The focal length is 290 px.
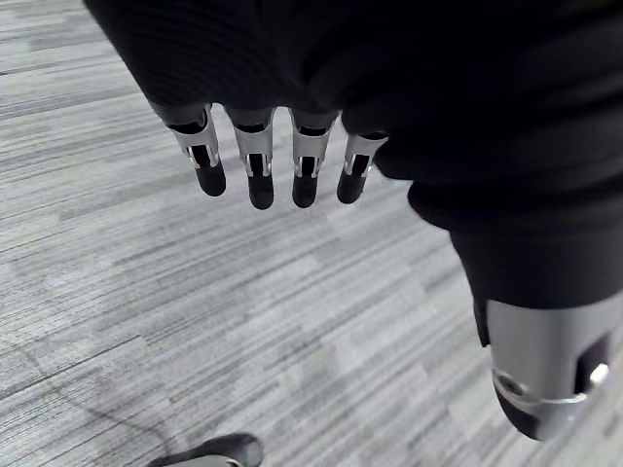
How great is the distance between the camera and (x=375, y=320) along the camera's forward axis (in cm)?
66.2

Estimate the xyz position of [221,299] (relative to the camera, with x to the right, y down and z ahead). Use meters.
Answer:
(-0.191, 0.109, 0.573)

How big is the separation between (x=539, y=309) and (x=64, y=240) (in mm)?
676

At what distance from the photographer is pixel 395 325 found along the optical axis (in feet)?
2.214

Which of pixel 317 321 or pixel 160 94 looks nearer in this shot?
pixel 160 94

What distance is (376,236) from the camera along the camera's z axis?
0.749 m

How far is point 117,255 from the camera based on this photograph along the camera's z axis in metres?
0.542

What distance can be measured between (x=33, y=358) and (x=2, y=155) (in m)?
0.382

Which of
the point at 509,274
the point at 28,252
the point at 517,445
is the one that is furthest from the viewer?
the point at 517,445

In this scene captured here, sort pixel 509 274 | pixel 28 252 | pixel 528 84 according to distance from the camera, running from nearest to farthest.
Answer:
pixel 528 84
pixel 509 274
pixel 28 252

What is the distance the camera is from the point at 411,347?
0.668 meters

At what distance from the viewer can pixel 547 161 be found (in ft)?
0.253

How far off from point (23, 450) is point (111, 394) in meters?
0.124

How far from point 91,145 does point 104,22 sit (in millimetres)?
699

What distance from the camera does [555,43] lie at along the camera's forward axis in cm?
6.2

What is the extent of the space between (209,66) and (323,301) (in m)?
0.598

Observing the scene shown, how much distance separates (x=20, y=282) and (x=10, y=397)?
17.5cm

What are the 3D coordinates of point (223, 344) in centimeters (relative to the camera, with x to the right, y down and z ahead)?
(-17.8, 18.8, 54.5)

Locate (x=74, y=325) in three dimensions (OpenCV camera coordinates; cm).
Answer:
(-40.3, 13.5, 48.4)

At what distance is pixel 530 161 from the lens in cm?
7.8

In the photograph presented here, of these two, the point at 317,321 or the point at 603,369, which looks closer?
the point at 603,369

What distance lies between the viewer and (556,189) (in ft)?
0.269

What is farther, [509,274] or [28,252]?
[28,252]
